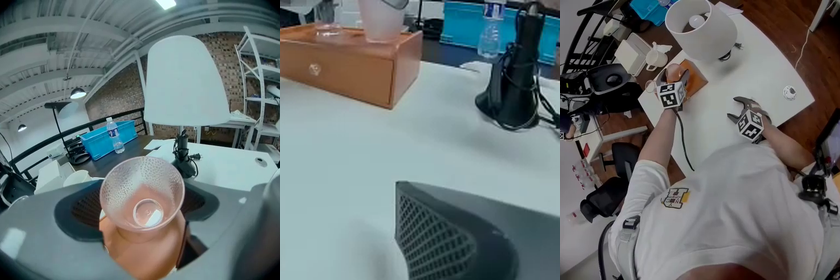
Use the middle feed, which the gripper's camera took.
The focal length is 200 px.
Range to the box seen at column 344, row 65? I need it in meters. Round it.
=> Around 0.24m.
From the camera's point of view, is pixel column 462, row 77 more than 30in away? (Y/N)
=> N
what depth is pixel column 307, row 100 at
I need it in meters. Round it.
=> Its depth is about 0.24m.
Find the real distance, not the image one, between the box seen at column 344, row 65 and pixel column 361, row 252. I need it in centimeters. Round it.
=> About 22cm, straight-line.
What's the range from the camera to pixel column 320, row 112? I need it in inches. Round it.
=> Roughly 9in.
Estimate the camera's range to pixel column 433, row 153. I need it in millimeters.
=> Pixel column 433, row 153 sits about 216mm away.
